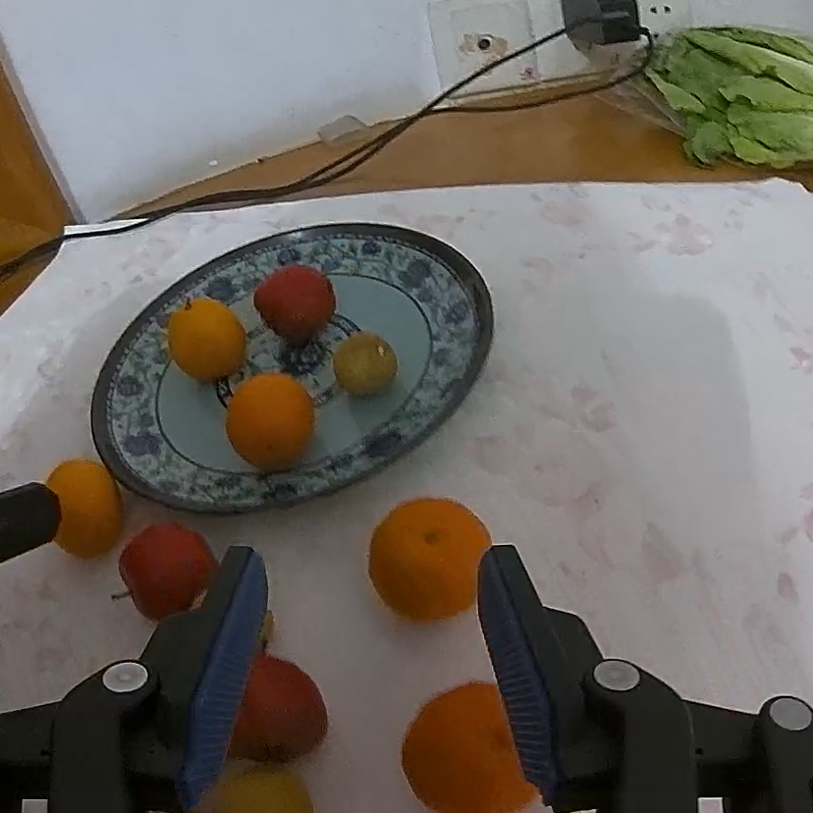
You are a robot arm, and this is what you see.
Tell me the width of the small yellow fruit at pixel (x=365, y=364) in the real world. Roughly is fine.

1 in

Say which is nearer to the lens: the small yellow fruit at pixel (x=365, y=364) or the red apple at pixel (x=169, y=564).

the red apple

